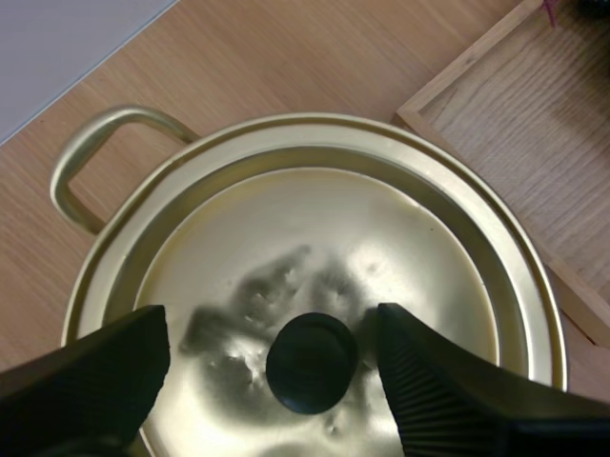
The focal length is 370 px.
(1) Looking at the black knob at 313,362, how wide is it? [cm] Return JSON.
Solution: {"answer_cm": 2.4}
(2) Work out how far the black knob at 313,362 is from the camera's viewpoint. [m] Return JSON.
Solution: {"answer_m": 0.100}
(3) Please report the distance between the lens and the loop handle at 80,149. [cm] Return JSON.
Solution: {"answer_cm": 12.1}
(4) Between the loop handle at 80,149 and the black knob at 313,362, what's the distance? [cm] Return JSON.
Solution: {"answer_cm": 10.1}
